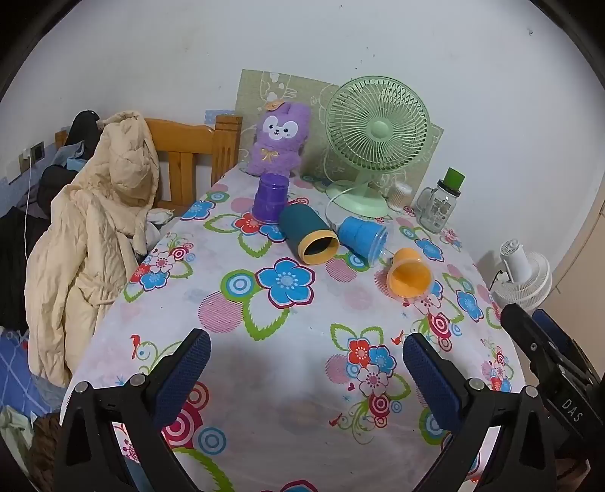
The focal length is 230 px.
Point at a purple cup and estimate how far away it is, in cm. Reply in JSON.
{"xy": [269, 197], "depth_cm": 39.3}
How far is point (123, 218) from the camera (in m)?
0.44
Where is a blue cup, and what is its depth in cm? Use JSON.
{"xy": [362, 237], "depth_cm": 37.8}
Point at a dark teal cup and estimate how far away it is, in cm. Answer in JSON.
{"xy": [308, 234], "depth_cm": 34.0}
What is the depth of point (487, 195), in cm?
62.0
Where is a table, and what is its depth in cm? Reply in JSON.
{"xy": [235, 341], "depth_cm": 24.5}
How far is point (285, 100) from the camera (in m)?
0.52
